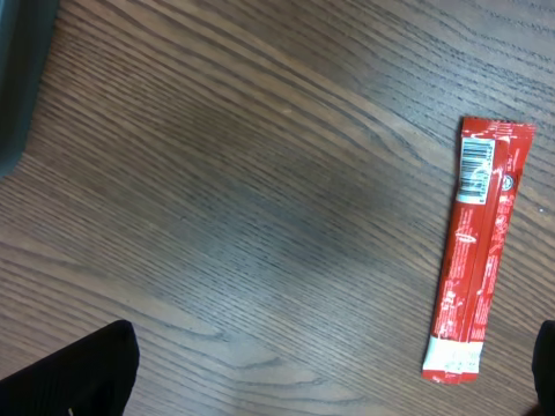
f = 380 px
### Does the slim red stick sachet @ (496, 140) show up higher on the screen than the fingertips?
yes

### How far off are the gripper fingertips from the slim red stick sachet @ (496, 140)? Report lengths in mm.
142 mm

